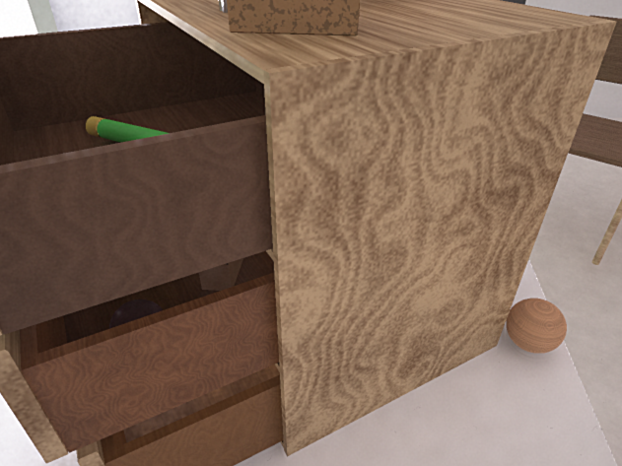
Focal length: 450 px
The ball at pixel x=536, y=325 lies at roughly 44.4 centimeters from the camera.
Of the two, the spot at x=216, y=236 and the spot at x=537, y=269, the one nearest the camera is the spot at x=216, y=236.
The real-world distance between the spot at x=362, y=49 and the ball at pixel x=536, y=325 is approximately 34.4 centimeters.
